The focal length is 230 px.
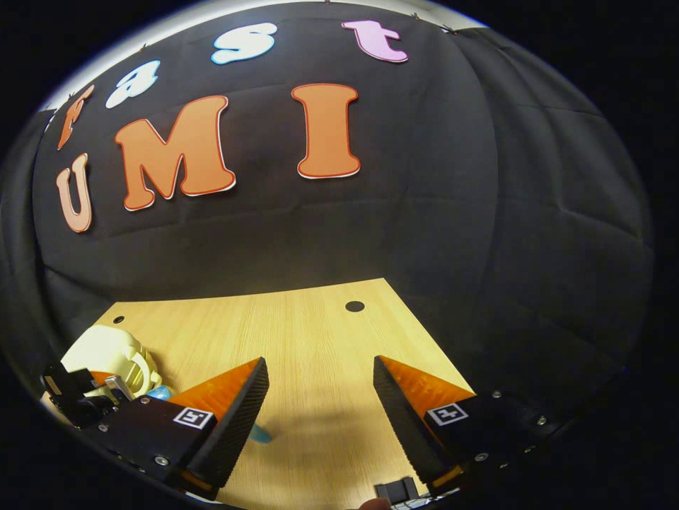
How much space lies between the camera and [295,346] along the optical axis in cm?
48.1

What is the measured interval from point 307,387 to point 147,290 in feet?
2.219

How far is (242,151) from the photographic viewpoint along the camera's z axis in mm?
464

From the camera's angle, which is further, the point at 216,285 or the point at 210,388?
the point at 216,285

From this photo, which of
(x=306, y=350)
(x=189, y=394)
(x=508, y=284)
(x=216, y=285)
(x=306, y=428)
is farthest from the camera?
(x=216, y=285)

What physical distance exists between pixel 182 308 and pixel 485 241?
3.255 feet

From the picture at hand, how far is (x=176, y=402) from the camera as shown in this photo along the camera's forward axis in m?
0.067

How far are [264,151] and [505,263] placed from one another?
0.740m

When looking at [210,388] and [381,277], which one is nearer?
[210,388]

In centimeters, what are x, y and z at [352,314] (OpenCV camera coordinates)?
(3.7, 18.0, 58.9)

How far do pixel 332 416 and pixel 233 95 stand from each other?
800 mm

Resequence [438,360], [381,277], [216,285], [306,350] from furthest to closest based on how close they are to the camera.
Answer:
[381,277], [216,285], [306,350], [438,360]

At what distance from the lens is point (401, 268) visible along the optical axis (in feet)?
2.510

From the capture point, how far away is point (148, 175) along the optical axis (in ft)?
1.339

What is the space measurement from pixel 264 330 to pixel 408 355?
1.174 ft

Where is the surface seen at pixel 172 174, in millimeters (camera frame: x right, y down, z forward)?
(-420, -242, 433)

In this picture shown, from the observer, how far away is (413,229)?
2.278 ft

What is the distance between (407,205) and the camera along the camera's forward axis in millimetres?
648

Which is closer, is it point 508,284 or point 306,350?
point 306,350

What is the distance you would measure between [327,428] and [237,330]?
14.83 inches

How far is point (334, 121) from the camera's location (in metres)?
0.480

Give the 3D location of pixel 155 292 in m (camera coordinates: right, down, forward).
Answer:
(-0.641, 0.149, 0.599)

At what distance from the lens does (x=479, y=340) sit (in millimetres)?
641
